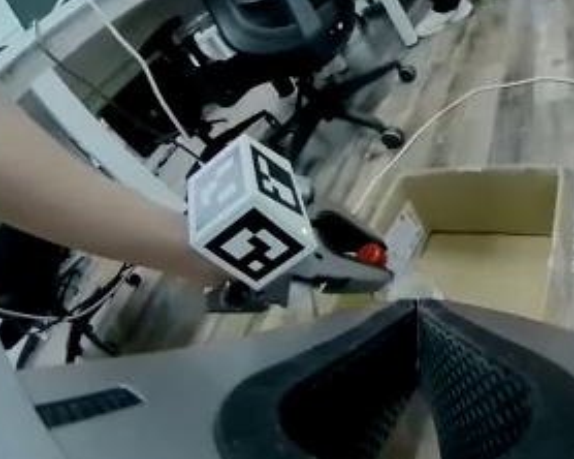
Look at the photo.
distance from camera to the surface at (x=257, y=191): 0.219 metres
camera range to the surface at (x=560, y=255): 0.276 metres
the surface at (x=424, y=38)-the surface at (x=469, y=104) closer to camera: the surface at (x=469, y=104)
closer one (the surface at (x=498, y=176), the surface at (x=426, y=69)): the surface at (x=498, y=176)
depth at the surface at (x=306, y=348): 0.087 metres
